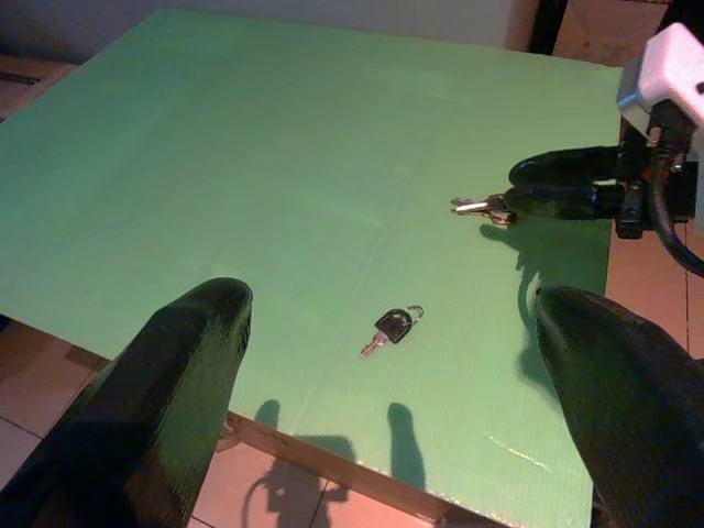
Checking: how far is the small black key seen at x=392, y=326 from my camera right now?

29.9 centimetres

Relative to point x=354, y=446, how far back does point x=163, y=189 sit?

12.8 centimetres

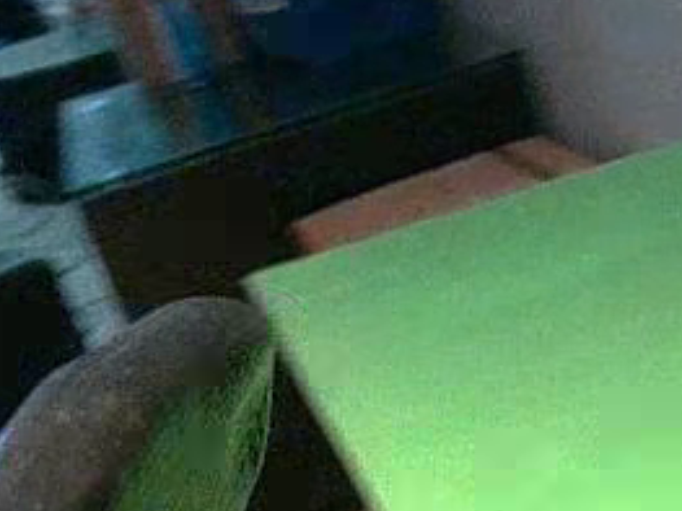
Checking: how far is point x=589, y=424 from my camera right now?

52.2 centimetres

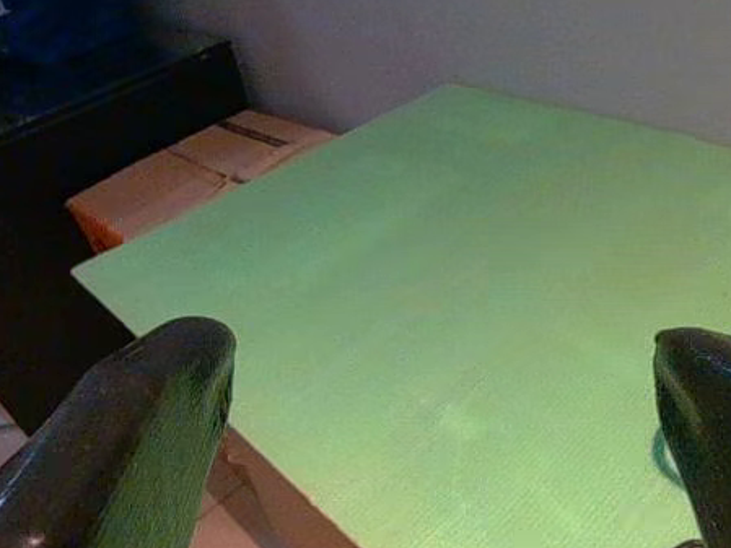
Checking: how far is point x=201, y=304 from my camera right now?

46.7 centimetres

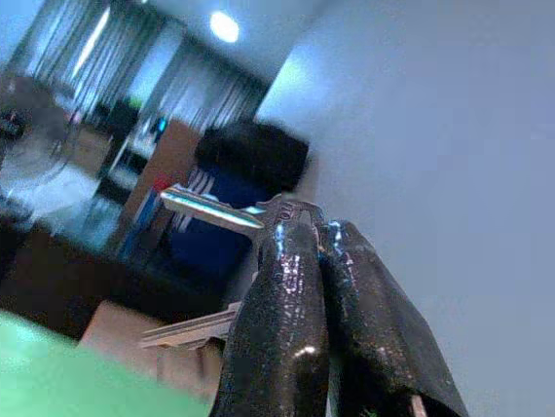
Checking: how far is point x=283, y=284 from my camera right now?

6.4 centimetres

